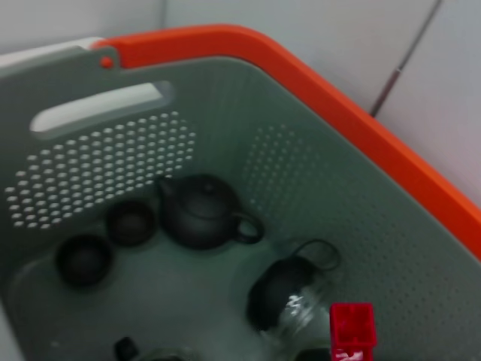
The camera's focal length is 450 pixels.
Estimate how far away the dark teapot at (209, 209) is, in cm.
46.2
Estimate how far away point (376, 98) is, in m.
0.404
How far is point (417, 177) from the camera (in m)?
0.327
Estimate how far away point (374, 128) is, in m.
0.341
